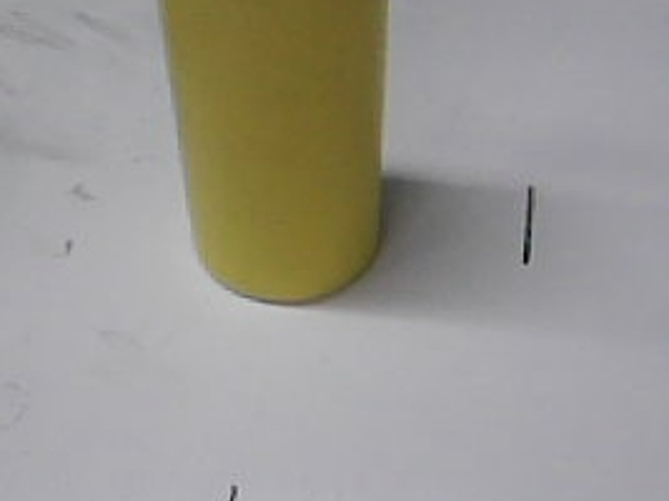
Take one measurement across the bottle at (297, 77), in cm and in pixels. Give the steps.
True span ~ 5.9 cm
Endpoints: (171, 77), (384, 77)
Apparent span = 384 - 171 = 213 px
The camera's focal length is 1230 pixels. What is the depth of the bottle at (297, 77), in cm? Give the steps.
Distance from the camera = focal length * true span / apparent span = 1230 * 5.9 / 213 = 34.1 cm
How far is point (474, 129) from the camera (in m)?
0.473
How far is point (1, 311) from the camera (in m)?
0.399
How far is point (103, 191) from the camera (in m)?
0.433
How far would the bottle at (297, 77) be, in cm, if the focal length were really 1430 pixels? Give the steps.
Distance from the camera = focal length * true span / apparent span = 1430 * 5.9 / 213 = 39.6 cm
